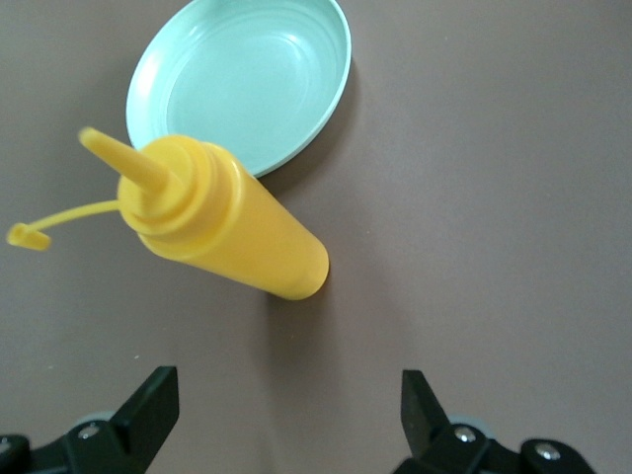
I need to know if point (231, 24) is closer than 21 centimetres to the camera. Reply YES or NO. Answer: NO.
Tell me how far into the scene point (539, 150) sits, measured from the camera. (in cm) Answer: Around 24.5 centimetres.
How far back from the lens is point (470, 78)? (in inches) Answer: Around 10.7 inches.
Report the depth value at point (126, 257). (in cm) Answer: Around 31.5 centimetres.
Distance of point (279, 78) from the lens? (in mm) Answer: Around 315 millimetres.
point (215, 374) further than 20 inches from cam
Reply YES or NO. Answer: NO.
